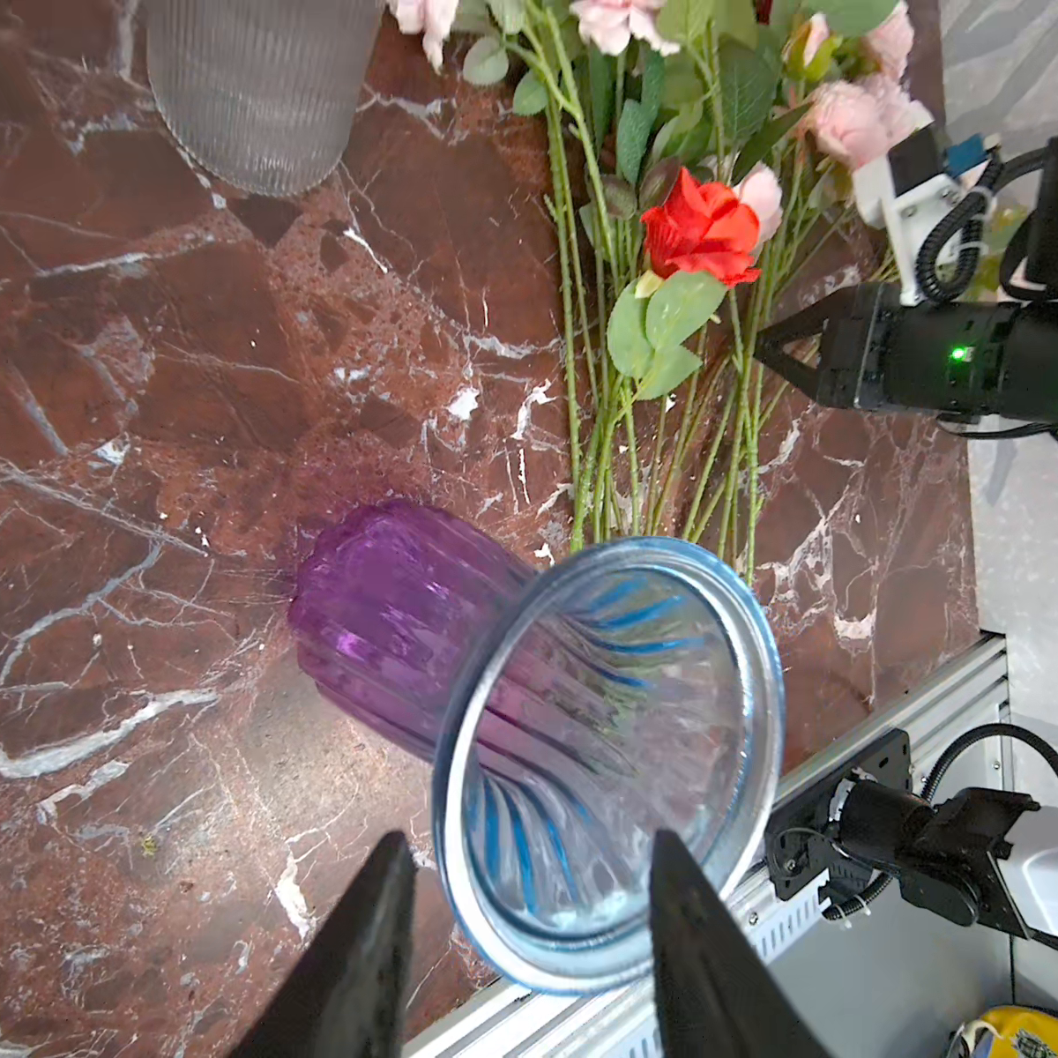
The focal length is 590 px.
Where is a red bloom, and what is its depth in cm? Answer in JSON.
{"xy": [701, 229], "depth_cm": 33.0}
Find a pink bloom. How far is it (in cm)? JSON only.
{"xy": [889, 41], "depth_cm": 43.9}
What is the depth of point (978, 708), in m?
0.66
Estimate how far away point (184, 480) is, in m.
0.28
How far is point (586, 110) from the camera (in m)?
0.33
